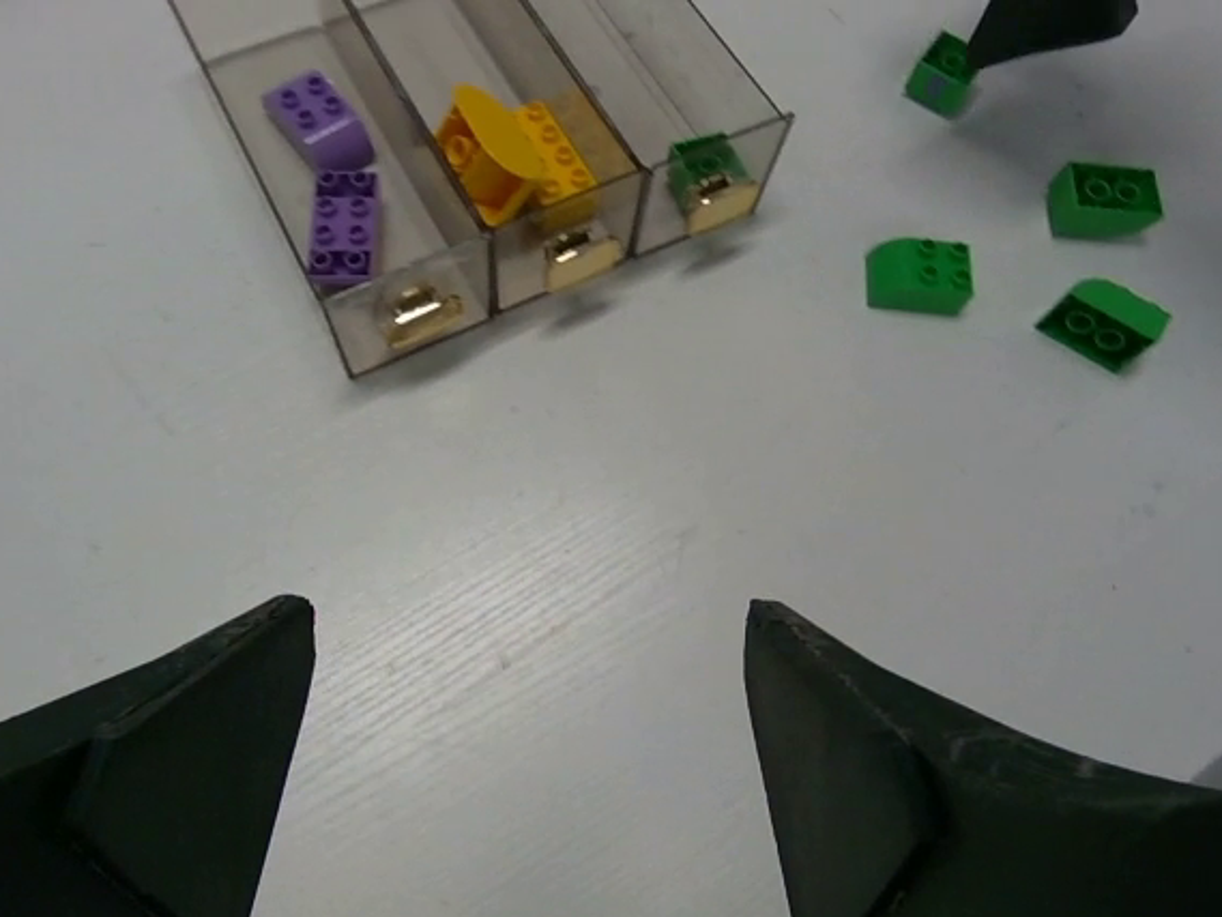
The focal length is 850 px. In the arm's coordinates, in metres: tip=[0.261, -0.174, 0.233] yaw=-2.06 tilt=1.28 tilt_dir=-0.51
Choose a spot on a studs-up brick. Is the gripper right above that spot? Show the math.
Studs-up brick: pixel (306, 108)
Going straight down, the gripper lands at: (512, 767)
Offset right in the picture ≈ -0.116 m
Offset up in the picture ≈ 0.321 m
Picture right, in the arm's axes = (cos(yaw), sin(yaw)) = (cos(-2.06), sin(-2.06)) = (-0.470, -0.883)
Picture up, in the arm's axes = (-sin(yaw), cos(yaw)) = (0.883, -0.470)
Move = offset right × picture right + offset up × picture up = -0.116 × (-0.470, -0.883) + 0.321 × (0.883, -0.470) = (0.338, -0.048) m
Goal = tip + move = (0.261, -0.174) + (0.338, -0.048) = (0.599, -0.222) m
Length of the move = √(0.338² + (-0.048)²) = 0.341 m
Lined up (within 0.02 m)? 0.341 ≥ 0.02, so no
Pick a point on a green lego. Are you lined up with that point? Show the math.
Green lego: pixel (1109, 323)
Going straight down, the gripper lands at: (512, 767)
Offset right in the picture ≈ 0.290 m
Offset up in the picture ≈ 0.211 m
Picture right, in the arm's axes = (cos(yaw), sin(yaw)) = (cos(-2.06), sin(-2.06)) = (-0.470, -0.883)
Picture up, in the arm's axes = (-sin(yaw), cos(yaw)) = (0.883, -0.470)
Move = offset right × picture right + offset up × picture up = 0.290 × (-0.470, -0.883) + 0.211 × (0.883, -0.470) = (0.050, -0.355) m
Goal = tip + move = (0.261, -0.174) + (0.050, -0.355) = (0.311, -0.529) m
Length of the move = √(0.050² + (-0.355)²) = 0.359 m
Lined up (within 0.02 m)? 0.359 ≥ 0.02, so no
